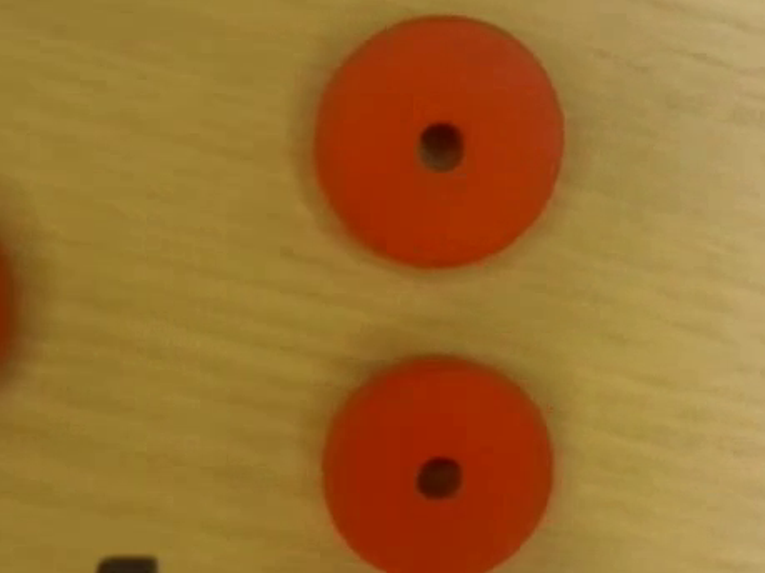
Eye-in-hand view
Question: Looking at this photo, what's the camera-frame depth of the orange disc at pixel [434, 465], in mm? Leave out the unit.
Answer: 198

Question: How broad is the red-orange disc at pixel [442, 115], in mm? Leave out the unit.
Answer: 37

